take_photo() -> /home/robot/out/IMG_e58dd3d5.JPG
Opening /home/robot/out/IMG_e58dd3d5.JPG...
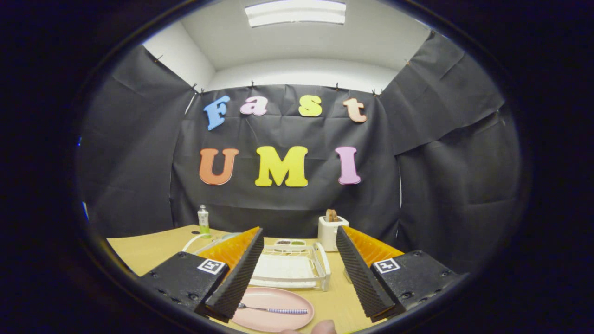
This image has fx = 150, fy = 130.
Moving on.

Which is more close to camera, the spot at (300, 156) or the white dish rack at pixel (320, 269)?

the white dish rack at pixel (320, 269)

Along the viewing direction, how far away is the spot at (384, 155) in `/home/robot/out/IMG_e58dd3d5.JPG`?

994 mm

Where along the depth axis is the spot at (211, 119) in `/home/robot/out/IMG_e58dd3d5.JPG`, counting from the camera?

958 mm

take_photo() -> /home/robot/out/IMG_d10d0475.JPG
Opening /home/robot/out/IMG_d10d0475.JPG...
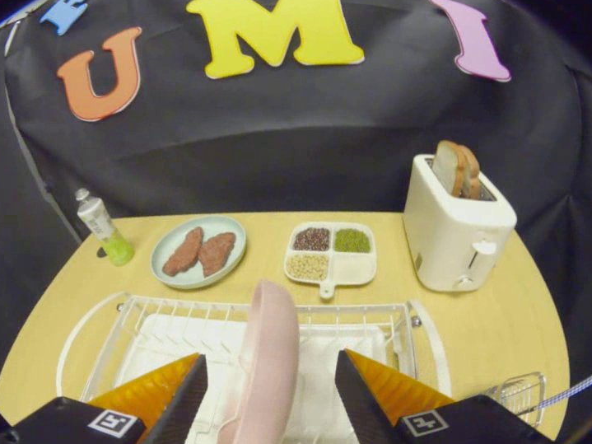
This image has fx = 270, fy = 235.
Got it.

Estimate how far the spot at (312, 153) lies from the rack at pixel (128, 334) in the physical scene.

557 mm

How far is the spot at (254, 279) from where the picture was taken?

435 mm

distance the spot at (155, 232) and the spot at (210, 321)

370 mm

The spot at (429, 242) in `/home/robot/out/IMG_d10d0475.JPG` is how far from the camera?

351 mm

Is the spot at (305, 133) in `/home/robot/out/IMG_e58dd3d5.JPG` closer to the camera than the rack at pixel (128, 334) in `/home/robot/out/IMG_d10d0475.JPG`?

no

